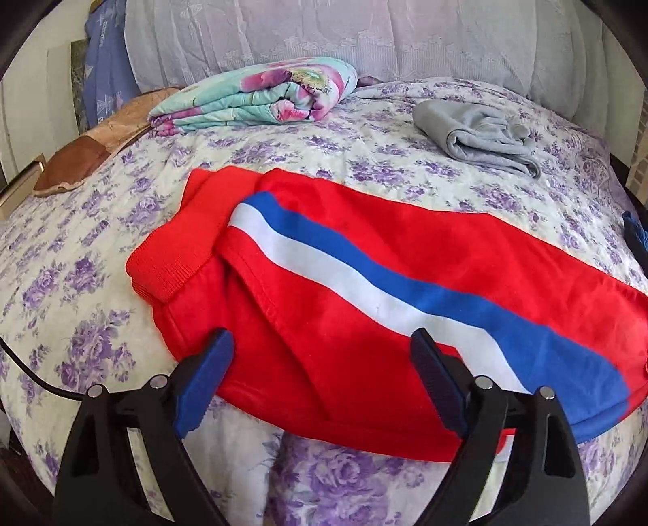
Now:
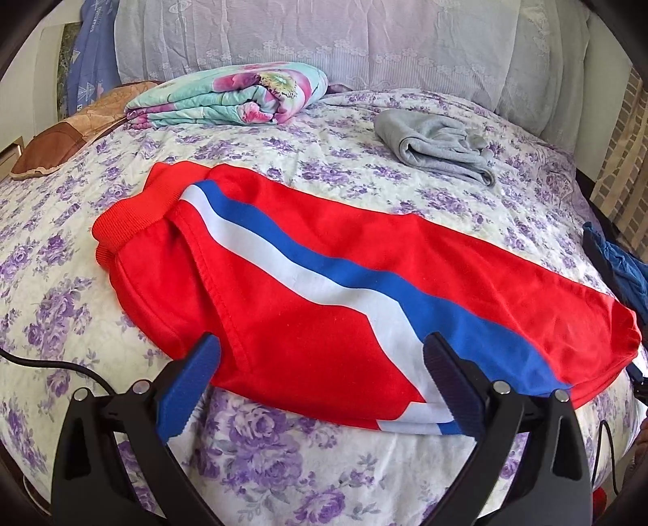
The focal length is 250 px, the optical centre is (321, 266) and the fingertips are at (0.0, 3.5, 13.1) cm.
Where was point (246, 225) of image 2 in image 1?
[312, 243]
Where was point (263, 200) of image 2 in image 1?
[329, 210]
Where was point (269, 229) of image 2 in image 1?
[340, 244]
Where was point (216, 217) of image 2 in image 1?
[276, 235]
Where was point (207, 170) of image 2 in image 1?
[258, 177]
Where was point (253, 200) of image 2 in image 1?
[317, 212]
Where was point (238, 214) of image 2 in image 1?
[302, 230]
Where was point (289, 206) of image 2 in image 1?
[360, 215]
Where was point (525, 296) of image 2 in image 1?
[588, 303]
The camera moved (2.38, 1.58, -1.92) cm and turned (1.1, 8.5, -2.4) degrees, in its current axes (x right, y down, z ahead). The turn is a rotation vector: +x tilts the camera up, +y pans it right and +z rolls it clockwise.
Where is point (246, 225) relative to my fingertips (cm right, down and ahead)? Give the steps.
Same point in image 1: (312, 243)
Lens distortion: too large to triangulate
Depth ≈ 15.3 cm
Right of the camera ≈ -4.8 cm
Down from the camera ≈ -2.6 cm
From the fingertips = (right, down, depth) - fingertips = (-4.8, -2.6, 15.3) - (0.0, 3.5, 13.1) = (-4.8, -6.1, 2.2) cm
Between the fingers? no
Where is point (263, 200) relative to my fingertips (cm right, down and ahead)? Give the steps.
Same point in image 1: (329, 210)
Lens distortion: too large to triangulate
Depth ≈ 17.0 cm
Right of the camera ≈ -4.1 cm
Down from the camera ≈ -4.7 cm
From the fingertips = (right, down, depth) - fingertips = (-4.1, -4.7, 17.0) - (0.0, 3.5, 13.1) = (-4.1, -8.2, 3.9) cm
Between the fingers? no
